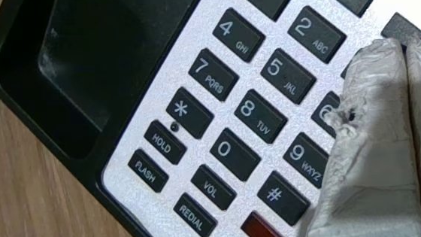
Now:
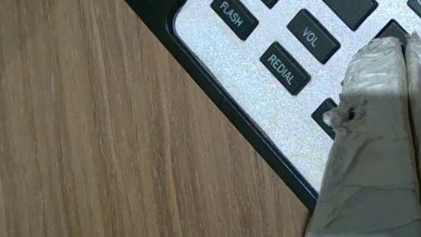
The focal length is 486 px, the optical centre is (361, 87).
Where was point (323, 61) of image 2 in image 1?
[224, 208]
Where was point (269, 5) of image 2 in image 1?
[174, 163]
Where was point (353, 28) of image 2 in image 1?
[243, 180]
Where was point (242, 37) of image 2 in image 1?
[157, 190]
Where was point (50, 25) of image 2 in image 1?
[15, 178]
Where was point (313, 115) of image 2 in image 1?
out of view
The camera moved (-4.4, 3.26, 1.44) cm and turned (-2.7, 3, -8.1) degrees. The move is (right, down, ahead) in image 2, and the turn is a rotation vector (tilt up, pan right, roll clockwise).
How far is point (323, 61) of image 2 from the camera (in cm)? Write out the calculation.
Match in image 1: (224, 208)
Lens distortion: small
Without the rotation = (224, 208) rotated by (2.7, -3, 8.1) degrees = (183, 164)
Disparity in x = 183 - 323 = -140 px
Pixels from centre = 183 - 361 = -178 px
Depth = (focal length * move right - pixels from centre * move ahead) / disparity = (486 * (-4.4) - (-178) * 1.44) / (-140) = (-2138.4 - (-256.32)) / (-140) = -1882.08 / (-140) = 13.4 cm
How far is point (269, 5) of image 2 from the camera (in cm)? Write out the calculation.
Match in image 1: (174, 163)
Lens distortion: small
Without the rotation = (174, 163) rotated by (2.7, -3, 8.1) degrees = (138, 112)
Disparity in x = 138 - 269 = -131 px
Pixels from centre = 138 - 361 = -223 px
Depth = (focal length * move right - pixels from centre * move ahead) / disparity = (486 * (-4.4) - (-223) * 1.44) / (-131) = (-2138.4 - (-321.12)) / (-131) = -1817.28 / (-131) = 13.9 cm
